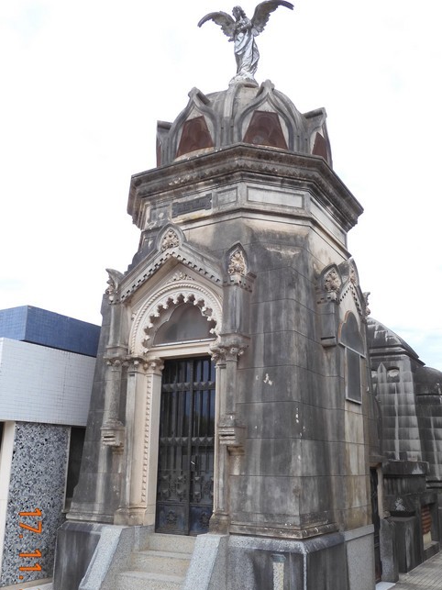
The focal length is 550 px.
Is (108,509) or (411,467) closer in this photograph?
(108,509)

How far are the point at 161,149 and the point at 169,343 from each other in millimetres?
4393

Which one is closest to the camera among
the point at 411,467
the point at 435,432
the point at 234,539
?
the point at 234,539

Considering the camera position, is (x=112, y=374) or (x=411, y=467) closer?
(x=112, y=374)

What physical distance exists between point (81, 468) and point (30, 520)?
4.53 feet

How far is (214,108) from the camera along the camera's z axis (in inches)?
448

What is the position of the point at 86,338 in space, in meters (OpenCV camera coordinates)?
(-2.97, 0.96, 12.33)

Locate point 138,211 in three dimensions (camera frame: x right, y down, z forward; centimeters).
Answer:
(-175, -178, 1195)

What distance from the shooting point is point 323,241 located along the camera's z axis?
1059 cm

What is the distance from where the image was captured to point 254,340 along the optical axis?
9.06 m

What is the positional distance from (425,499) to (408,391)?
6.64 meters

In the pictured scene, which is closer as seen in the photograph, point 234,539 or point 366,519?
point 234,539

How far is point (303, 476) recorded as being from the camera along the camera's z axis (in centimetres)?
819

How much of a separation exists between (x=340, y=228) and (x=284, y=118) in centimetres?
248

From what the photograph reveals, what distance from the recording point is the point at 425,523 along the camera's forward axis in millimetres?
14216

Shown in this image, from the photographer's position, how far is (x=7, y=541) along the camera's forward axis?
387 inches

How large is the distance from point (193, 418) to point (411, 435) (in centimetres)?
1258

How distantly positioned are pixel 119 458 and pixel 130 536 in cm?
132

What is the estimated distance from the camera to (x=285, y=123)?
36.2 ft

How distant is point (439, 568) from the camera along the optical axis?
40.1 feet

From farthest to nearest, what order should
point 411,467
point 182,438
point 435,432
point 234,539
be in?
point 435,432 > point 411,467 > point 182,438 > point 234,539

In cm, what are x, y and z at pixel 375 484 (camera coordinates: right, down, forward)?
(326, 401, 1146)

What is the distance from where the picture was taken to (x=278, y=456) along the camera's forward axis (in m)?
8.31
